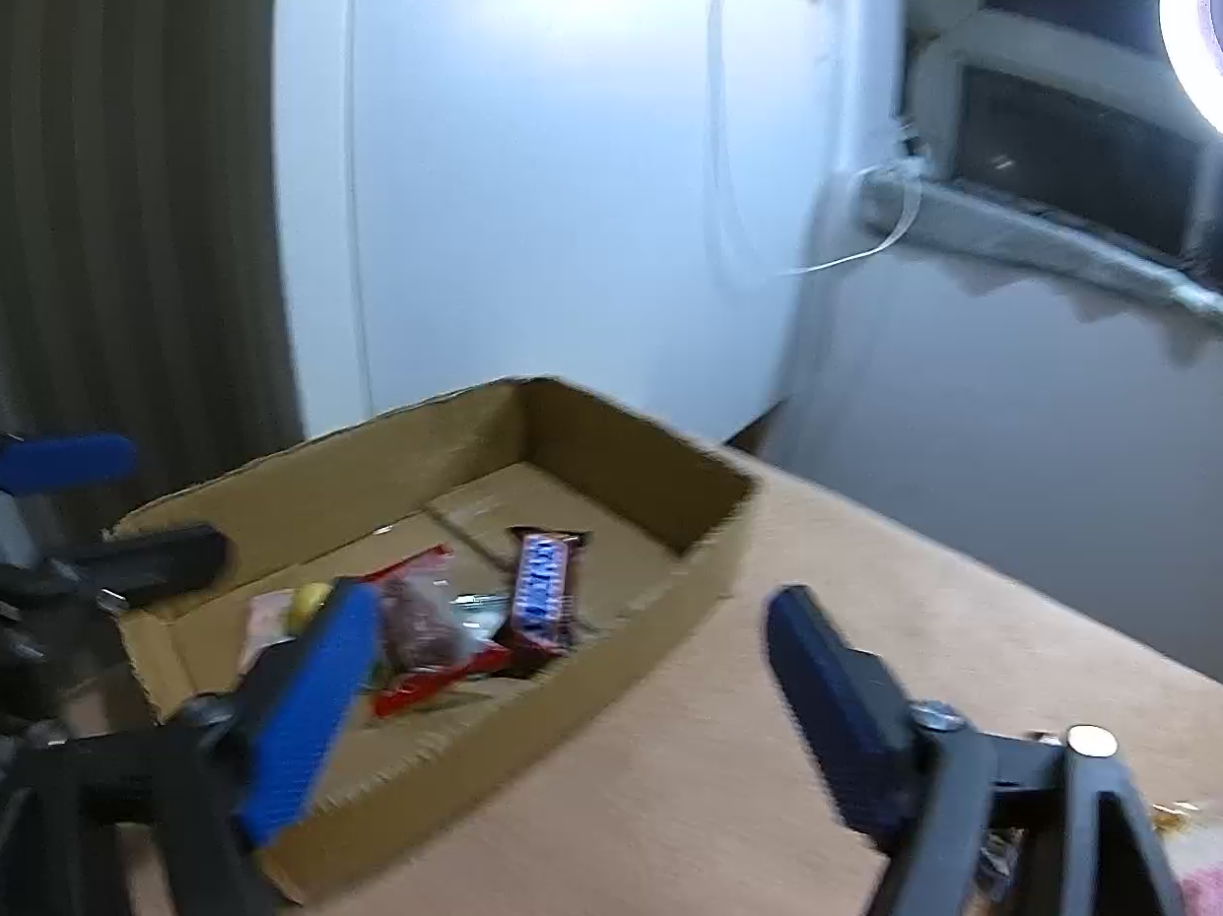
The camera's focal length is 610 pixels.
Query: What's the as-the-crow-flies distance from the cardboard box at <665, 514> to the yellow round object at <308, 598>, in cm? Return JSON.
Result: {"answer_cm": 18.3}
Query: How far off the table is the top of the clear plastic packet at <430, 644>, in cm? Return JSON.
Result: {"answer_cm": 3.9}
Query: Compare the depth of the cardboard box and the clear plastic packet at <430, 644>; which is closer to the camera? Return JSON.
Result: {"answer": "clear plastic packet"}
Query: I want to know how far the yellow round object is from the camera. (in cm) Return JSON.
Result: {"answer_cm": 23.6}
